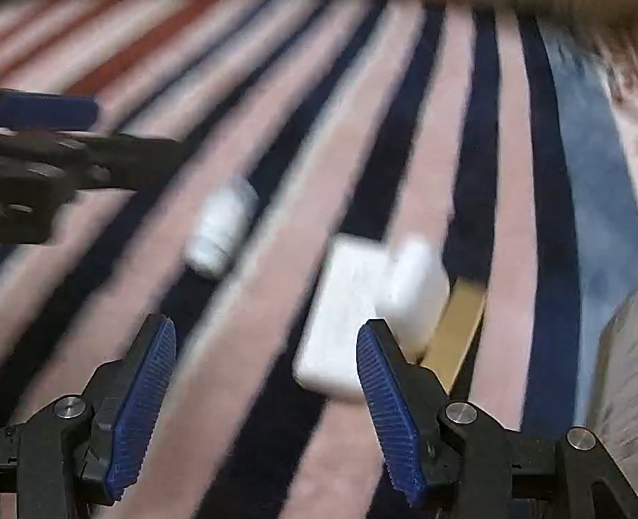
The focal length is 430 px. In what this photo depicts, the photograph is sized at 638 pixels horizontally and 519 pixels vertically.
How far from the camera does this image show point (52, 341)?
0.197 m

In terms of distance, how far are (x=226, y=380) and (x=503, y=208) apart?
19.9 cm

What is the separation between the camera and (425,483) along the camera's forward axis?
6.9 cm

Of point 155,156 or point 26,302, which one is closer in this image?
point 155,156

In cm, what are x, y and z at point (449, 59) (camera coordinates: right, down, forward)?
(13.6, -19.4, 38.7)

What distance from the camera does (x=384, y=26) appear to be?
43.2cm

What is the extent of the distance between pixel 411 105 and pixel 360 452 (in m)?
0.266

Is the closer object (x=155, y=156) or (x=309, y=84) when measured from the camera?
(x=155, y=156)

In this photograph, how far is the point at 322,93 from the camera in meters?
0.337

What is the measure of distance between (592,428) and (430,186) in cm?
17.9

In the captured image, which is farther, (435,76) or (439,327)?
(435,76)

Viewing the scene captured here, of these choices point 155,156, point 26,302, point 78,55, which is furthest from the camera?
point 78,55

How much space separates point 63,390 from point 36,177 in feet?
0.457

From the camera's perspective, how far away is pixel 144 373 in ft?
0.291

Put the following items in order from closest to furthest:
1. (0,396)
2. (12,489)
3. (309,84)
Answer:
(12,489) < (0,396) < (309,84)

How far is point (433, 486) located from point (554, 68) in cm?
47.6

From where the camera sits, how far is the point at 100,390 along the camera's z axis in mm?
81

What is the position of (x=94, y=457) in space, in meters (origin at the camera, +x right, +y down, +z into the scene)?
(-0.038, 0.036, 0.063)

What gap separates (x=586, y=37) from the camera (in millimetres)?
461

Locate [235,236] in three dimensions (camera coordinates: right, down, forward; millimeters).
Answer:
(-47, -13, 241)

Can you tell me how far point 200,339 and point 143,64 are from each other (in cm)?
30.5

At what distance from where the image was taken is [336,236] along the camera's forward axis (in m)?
0.248

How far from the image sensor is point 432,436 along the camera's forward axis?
7.8 centimetres
